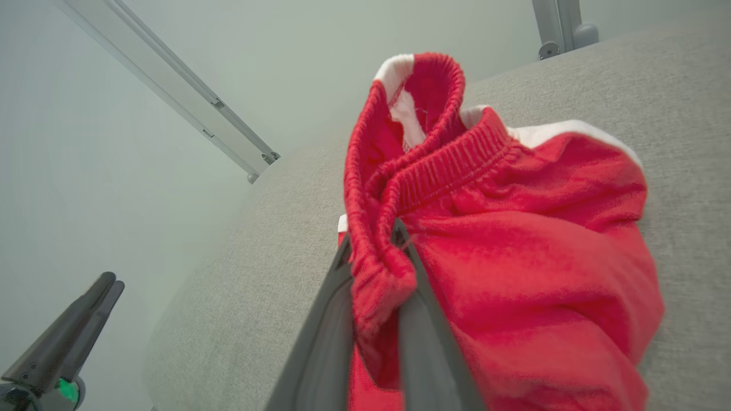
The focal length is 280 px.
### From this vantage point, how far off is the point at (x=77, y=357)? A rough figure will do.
18 centimetres

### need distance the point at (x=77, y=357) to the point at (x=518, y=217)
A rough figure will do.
29 centimetres

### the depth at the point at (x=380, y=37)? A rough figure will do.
66 centimetres

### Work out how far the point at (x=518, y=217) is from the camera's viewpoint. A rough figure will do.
10 centimetres

